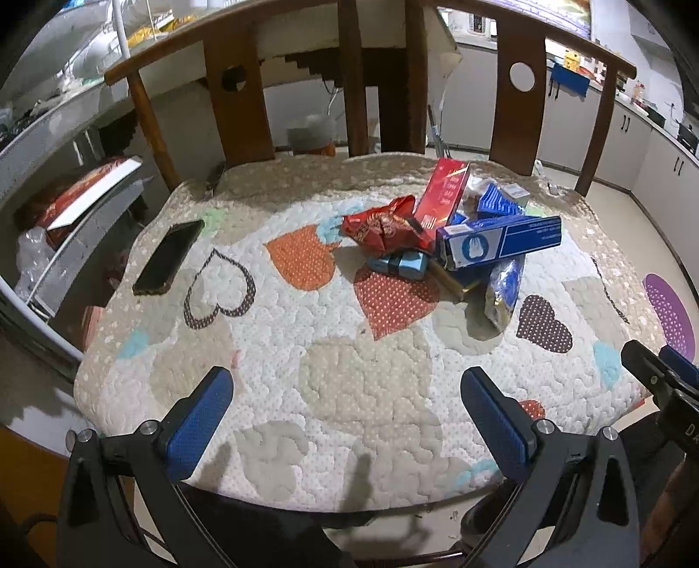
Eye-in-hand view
### For this image, determine the depth of the surface at x=345, y=459.
7.2 in

### The quilted seat at x=350, y=380 is how far from the camera?
8.7 in

### For this image, is the surface at x=216, y=109 less than 5.4 in away from the camera? True or false?
false

### What distance is the surface at x=495, y=213 from the camera at?
10.3 in

### how far away is the surface at x=285, y=379 from the camera in this shot
9.0 in

### Is the surface at x=333, y=166 or the surface at x=153, y=406 the nearer one?
the surface at x=153, y=406

### what is distance of the surface at x=209, y=277 to the camera
12.6 in

